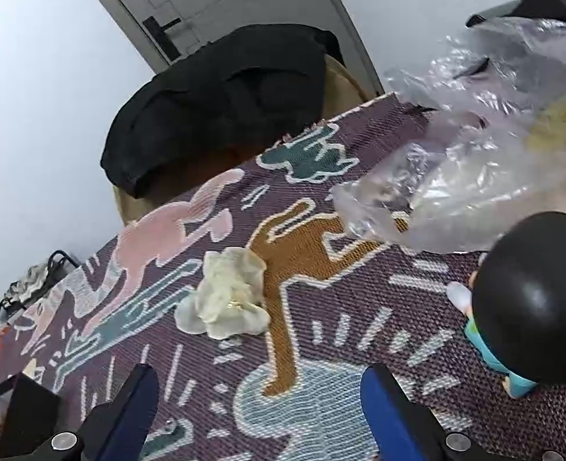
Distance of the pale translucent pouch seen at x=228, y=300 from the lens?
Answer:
Approximately 27 centimeters.
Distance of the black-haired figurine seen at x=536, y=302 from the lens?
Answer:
Approximately 9 centimeters.
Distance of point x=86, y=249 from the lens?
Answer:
Approximately 181 centimeters.
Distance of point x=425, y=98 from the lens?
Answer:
Approximately 25 centimeters.
